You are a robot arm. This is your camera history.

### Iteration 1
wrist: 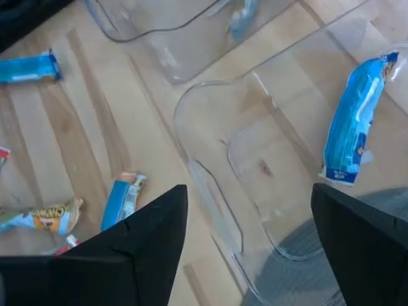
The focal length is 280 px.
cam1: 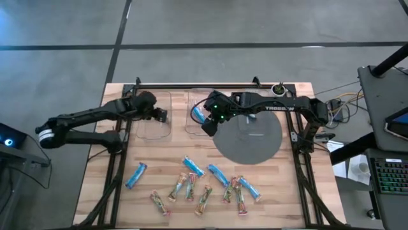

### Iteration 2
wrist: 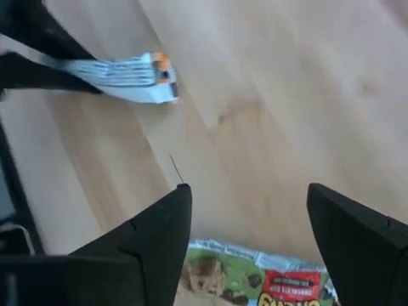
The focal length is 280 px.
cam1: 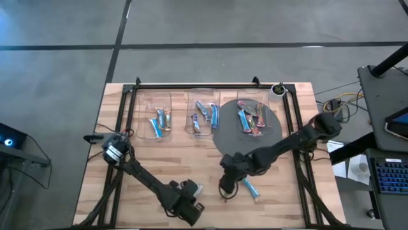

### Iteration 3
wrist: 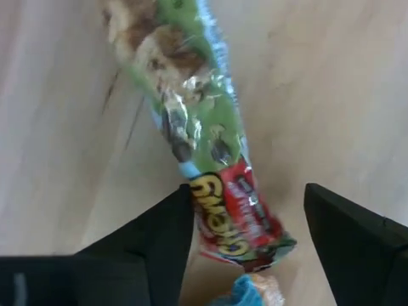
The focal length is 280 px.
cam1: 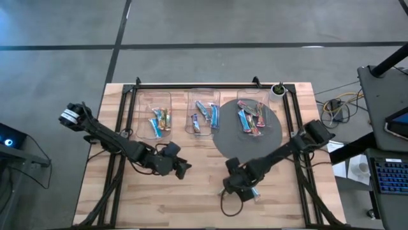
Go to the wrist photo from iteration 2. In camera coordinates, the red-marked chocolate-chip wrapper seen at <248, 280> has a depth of 15.4 cm.
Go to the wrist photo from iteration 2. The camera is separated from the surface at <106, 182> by 23.1 cm.
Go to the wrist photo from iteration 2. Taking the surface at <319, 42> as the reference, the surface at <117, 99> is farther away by 6.8 cm.
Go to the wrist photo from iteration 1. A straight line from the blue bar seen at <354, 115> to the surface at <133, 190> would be 23.7 cm long.
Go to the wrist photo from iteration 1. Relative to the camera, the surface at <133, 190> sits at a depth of 31.3 cm.
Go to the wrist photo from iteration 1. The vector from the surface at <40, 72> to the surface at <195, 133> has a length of 24.1 cm.
